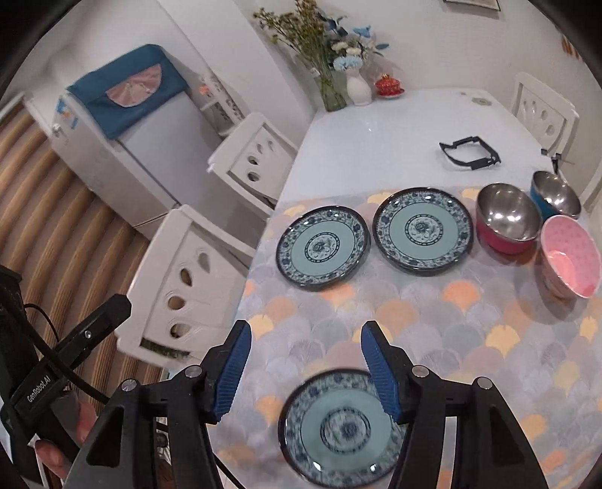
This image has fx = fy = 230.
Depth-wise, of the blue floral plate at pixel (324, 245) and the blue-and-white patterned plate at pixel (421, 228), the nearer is the blue-and-white patterned plate.
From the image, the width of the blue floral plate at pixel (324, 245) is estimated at 18 centimetres.
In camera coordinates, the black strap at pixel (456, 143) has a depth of 42 centimetres.
